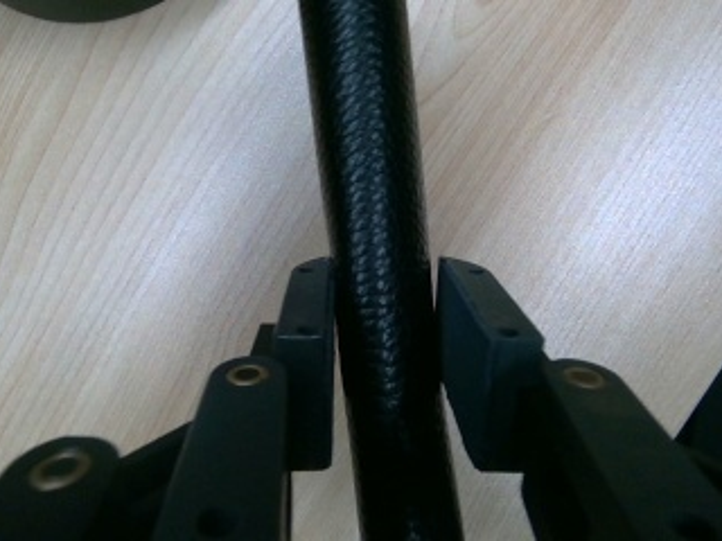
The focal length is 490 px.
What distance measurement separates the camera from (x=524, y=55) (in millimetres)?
180

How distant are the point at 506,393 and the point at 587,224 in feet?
0.40

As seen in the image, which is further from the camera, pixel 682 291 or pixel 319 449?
pixel 682 291

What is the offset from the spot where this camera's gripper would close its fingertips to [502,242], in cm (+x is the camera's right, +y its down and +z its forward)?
(4.7, -1.8, 6.7)

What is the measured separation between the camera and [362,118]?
3.72 inches

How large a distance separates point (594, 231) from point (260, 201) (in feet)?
0.40

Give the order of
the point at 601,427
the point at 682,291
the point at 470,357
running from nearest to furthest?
the point at 601,427 < the point at 470,357 < the point at 682,291

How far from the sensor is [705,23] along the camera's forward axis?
177mm

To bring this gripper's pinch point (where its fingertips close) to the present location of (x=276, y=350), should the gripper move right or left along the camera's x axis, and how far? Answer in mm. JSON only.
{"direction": "left", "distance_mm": 18}

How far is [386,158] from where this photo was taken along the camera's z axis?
0.10 metres

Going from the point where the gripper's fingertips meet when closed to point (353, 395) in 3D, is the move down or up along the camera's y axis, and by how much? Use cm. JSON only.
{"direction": "down", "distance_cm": 1.7}

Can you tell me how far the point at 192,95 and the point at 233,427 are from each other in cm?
16.1

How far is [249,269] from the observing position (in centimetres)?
18.5

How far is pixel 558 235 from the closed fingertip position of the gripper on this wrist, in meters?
0.10

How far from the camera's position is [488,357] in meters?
0.08

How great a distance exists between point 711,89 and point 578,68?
0.150ft

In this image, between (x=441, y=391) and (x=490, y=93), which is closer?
(x=441, y=391)

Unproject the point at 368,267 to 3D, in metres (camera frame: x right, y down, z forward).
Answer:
(0.001, -0.001, 0.096)

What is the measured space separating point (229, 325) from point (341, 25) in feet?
0.40

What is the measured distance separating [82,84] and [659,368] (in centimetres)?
24.3

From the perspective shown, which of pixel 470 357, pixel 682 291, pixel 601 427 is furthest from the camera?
pixel 682 291

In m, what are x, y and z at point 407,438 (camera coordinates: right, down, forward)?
(0.009, 0.032, 0.094)

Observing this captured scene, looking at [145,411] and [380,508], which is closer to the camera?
[380,508]

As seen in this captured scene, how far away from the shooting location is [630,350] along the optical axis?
17.8cm

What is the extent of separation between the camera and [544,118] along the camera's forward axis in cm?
18.0

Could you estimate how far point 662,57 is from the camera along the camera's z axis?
17.8 cm

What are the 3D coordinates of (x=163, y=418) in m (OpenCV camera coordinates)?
(-0.077, 0.057, 0.186)
